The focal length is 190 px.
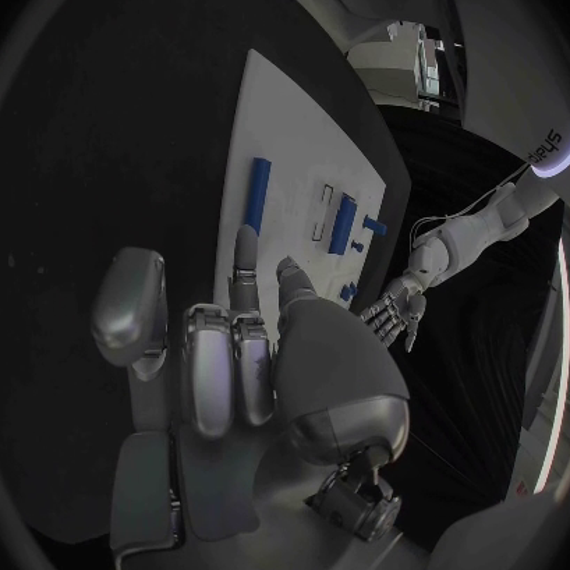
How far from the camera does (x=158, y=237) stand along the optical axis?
11.0 cm

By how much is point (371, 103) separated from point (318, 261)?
0.753 feet

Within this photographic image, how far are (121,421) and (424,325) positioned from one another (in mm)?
1119

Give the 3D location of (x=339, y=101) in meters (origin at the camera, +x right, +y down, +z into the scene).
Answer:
(0.069, -0.180, 0.185)

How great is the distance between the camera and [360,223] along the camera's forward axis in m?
0.32

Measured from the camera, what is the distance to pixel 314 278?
27.1 centimetres

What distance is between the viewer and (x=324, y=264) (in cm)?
27.8

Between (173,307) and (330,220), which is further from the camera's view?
(330,220)

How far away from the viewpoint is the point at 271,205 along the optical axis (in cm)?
16.7

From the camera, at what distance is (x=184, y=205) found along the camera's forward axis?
0.12 m

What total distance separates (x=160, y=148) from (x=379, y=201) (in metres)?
0.41

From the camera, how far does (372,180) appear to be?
12.16 inches

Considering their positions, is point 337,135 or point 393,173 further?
point 393,173

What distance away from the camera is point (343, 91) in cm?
18.4

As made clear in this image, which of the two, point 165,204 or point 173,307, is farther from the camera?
point 173,307

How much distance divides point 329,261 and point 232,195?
0.617ft

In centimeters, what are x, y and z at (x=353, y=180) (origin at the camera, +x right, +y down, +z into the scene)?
(10.3, -12.5, 25.7)
